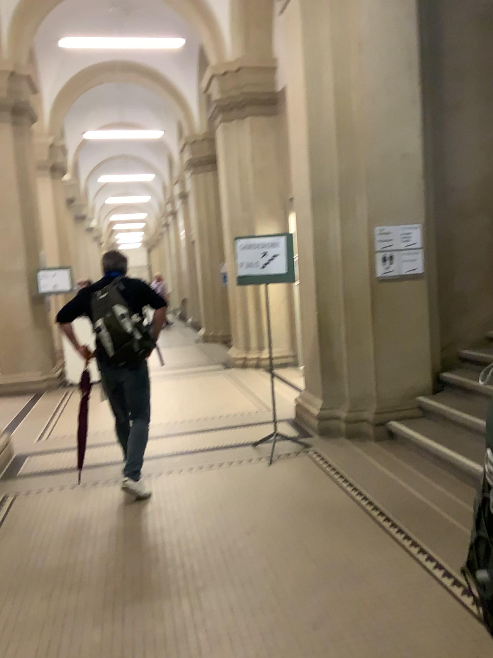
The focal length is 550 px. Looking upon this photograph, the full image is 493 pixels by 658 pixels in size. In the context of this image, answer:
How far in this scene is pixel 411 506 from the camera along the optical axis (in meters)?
3.36

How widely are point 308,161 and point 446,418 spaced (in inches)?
98.1

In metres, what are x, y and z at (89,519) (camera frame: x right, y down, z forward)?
(-1.02, 1.24, 3.52)

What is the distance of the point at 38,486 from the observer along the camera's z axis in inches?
164

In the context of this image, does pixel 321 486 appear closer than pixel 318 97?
Yes

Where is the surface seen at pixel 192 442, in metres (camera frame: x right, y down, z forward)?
(-0.50, 1.04, 4.96)

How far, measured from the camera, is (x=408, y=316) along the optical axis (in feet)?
15.7

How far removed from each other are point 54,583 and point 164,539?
63cm

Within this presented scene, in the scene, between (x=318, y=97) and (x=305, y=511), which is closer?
(x=305, y=511)

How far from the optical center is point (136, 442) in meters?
3.85

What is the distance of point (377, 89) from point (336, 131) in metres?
0.45

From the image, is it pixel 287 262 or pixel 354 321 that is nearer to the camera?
pixel 287 262

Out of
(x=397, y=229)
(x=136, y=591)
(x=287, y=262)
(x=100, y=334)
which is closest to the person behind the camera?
(x=136, y=591)

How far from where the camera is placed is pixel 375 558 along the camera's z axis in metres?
2.80

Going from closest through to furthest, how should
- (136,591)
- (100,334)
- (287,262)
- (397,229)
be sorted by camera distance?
(136,591) < (100,334) < (287,262) < (397,229)

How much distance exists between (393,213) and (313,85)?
134 centimetres

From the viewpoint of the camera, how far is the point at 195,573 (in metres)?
2.77

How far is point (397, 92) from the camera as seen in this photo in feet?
14.9

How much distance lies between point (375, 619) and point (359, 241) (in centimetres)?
310

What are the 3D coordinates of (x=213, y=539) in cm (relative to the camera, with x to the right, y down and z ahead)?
(-20, 121, 311)

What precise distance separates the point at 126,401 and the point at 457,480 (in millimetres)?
2338

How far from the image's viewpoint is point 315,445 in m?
4.68

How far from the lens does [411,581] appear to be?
258cm
